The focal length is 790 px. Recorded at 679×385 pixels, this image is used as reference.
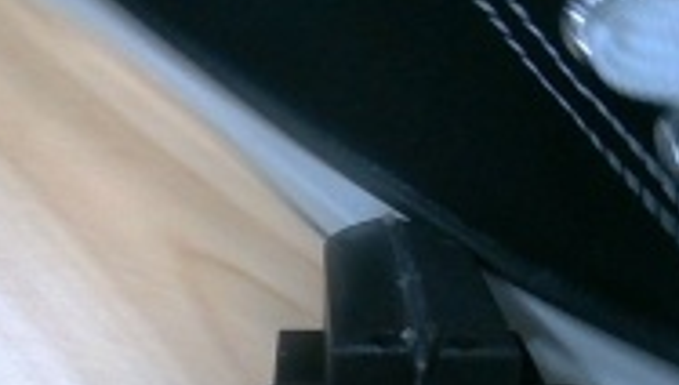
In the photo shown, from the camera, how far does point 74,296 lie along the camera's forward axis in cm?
13.4

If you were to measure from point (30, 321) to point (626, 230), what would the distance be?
3.79 inches

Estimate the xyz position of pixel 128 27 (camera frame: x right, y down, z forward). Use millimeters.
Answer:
(-40, -31, 152)

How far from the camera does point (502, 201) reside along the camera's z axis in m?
0.105

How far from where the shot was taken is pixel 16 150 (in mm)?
145

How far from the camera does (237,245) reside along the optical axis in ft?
0.445

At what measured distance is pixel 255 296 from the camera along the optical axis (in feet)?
0.434

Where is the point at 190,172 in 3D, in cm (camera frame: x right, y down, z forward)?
(-2.7, -0.3, 14.1)

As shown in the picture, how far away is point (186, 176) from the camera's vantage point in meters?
0.141

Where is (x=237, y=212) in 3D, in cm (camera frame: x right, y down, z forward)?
(-1.8, 0.4, 13.8)

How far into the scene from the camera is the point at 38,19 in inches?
6.12

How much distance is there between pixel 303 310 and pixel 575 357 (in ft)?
0.153

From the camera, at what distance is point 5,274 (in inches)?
5.35

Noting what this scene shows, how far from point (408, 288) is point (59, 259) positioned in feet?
0.243

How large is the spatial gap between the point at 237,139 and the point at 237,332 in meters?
0.035

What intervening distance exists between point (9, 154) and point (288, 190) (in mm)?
53

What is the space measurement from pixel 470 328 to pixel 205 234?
0.068 meters

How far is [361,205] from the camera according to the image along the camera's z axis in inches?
4.85
